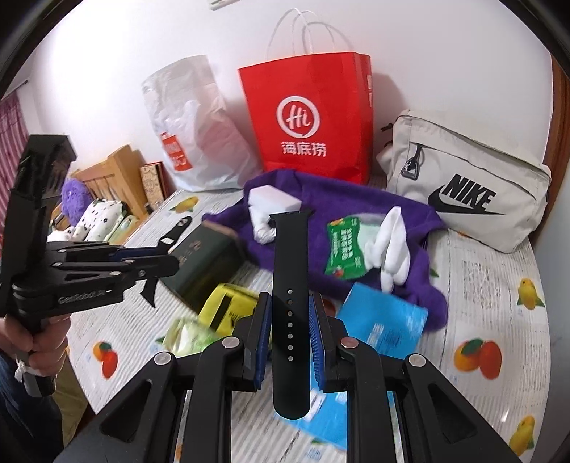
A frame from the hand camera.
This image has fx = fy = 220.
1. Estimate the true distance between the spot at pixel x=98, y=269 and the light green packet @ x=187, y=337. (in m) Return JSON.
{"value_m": 0.155}
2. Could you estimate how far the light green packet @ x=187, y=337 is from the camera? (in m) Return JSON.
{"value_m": 0.228}
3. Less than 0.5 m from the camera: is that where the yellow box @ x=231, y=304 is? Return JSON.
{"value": true}
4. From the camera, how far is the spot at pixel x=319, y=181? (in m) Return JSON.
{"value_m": 0.432}
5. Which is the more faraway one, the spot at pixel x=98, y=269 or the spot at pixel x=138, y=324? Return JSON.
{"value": "spot at pixel x=138, y=324"}
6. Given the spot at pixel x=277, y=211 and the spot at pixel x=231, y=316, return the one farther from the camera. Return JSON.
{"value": "spot at pixel x=277, y=211"}
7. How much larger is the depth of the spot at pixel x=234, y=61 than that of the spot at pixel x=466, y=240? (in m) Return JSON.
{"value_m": 0.144}
